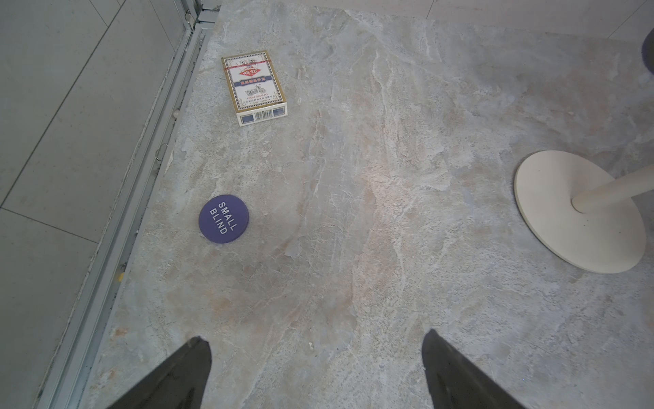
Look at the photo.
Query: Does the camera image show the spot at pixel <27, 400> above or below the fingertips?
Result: Below.
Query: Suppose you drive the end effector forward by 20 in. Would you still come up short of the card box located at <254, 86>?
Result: No.
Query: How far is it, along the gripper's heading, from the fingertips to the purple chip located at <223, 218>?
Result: 5.3 in.
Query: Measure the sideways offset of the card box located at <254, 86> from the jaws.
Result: Left 2.9 in.
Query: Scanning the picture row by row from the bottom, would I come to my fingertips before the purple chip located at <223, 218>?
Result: Yes.
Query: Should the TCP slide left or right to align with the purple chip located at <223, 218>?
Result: Left.
